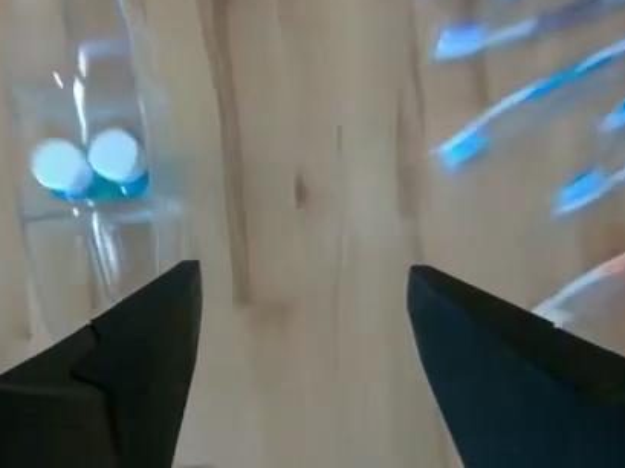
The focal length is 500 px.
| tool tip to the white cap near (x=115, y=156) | 18.6 centimeters |
